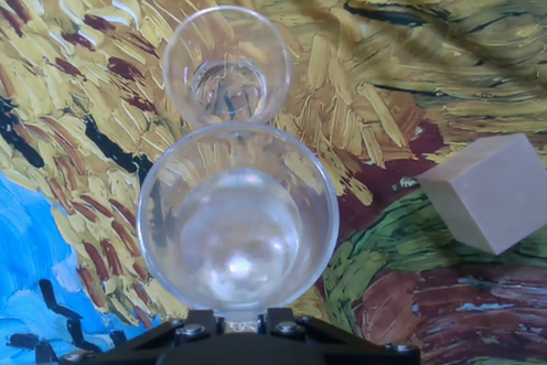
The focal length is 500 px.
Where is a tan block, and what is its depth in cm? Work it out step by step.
Position in the image: (494, 193)
Endpoints: (445, 223), (542, 162)
Size in pixels = sqrt((542 - 445)**2 + (223 - 162)**2) = 115 px
Physical size ~ 7.9 cm
Depth = focal length * physical size / size in pixels = 500 * 7.9 / 115 = 34.3 cm
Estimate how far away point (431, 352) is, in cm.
38.9
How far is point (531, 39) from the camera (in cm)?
38.7
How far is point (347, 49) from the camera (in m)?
0.38
